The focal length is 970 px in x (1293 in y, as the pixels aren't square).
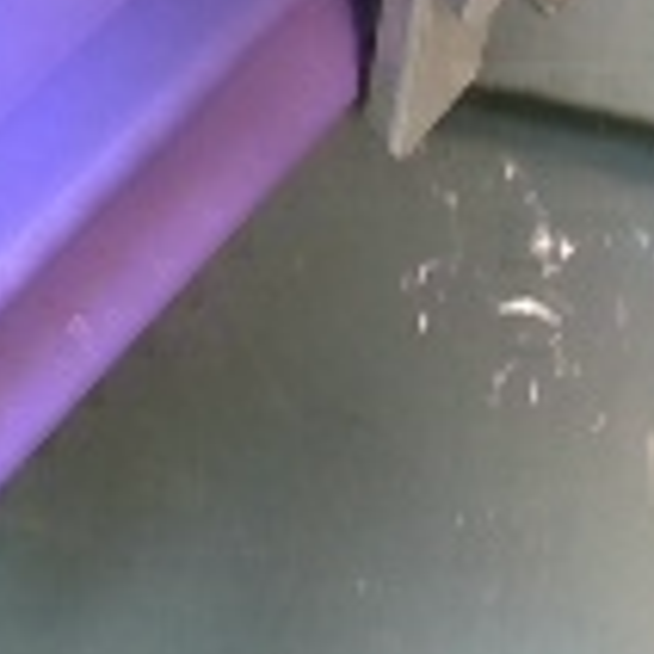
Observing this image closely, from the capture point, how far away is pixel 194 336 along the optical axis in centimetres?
22.9

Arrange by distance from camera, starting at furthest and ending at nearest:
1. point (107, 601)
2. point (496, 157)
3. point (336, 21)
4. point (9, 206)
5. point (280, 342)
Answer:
1. point (496, 157)
2. point (280, 342)
3. point (107, 601)
4. point (336, 21)
5. point (9, 206)

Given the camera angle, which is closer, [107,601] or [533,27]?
[107,601]

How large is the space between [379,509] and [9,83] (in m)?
0.130

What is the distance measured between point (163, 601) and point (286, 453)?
0.036 m

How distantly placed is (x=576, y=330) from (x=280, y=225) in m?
0.073

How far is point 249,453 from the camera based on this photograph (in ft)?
0.727

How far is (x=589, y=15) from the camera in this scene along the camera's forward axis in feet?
0.786

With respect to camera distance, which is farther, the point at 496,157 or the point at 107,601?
the point at 496,157

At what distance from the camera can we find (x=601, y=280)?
0.243 metres

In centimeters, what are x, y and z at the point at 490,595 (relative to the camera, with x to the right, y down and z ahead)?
(3.4, 4.2, 21.7)

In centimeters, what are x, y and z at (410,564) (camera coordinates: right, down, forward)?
(1.7, 3.8, 21.7)

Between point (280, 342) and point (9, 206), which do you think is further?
point (280, 342)

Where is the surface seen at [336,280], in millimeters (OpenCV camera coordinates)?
(2, -9, 237)

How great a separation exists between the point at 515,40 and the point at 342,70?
112 mm

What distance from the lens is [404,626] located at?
0.213 metres

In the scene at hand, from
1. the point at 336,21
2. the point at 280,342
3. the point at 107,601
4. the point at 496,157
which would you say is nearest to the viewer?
the point at 336,21

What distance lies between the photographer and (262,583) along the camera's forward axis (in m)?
0.213

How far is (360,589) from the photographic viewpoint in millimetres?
214

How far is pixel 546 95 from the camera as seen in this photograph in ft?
0.811

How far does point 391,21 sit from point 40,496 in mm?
125

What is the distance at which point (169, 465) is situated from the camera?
0.718ft

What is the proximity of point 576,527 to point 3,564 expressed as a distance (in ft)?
0.410
